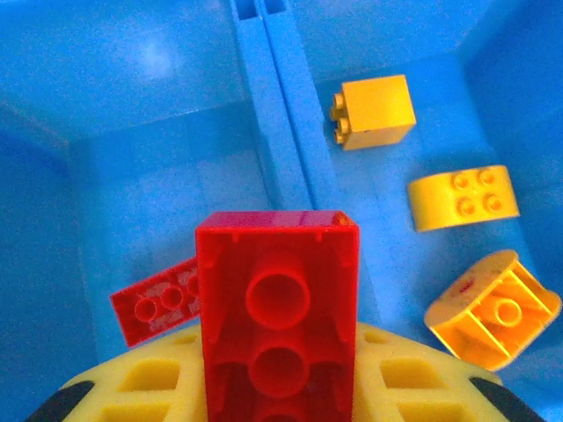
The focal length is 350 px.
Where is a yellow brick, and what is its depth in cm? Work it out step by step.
Position in the image: (473, 195)
Edges: (411, 205), (512, 189)
Size in pixels = sqrt((512 - 411)^2 + (205 - 189)^2) = 102 px
Actual size: about 6.0 cm
Distance from the camera = focal length * actual size / size in pixels = 350 * 6.0 / 102 = 20.6 cm
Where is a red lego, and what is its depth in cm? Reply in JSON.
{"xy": [278, 270], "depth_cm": 5.9}
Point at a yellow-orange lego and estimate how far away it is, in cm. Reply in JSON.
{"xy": [497, 308], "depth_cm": 17.4}
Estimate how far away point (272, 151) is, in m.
0.119
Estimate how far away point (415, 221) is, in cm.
22.1
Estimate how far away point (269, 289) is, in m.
0.064
